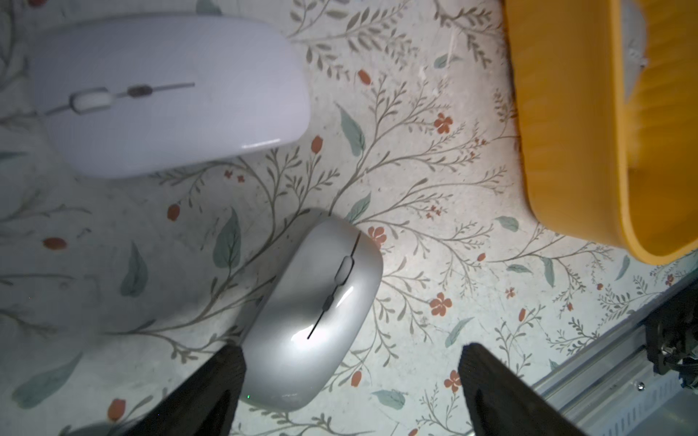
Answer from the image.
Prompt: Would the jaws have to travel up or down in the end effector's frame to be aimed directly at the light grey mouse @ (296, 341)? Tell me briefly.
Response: Move the gripper down.

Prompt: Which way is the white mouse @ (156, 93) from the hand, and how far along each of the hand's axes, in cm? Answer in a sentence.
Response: The end effector reaches the white mouse @ (156, 93) with its fingertips after moving 7.8 centimeters to the left, 8.5 centimeters up and 4.7 centimeters forward.

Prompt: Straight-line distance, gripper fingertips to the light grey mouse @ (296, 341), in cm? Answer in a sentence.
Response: From the fingertips, the distance to the light grey mouse @ (296, 341) comes to 4.4 centimeters.

